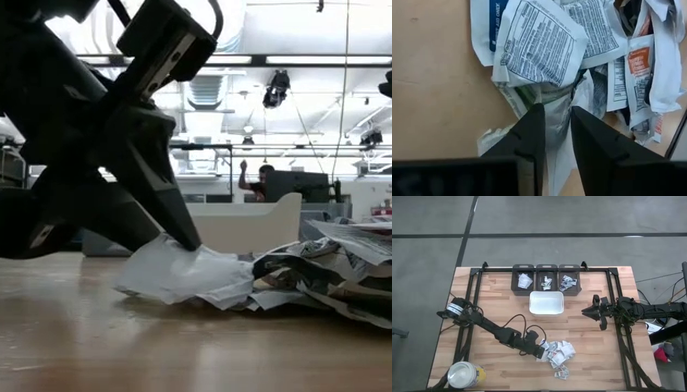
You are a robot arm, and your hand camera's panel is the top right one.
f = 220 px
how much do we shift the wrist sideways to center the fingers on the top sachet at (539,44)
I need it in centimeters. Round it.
1 centimeter left.

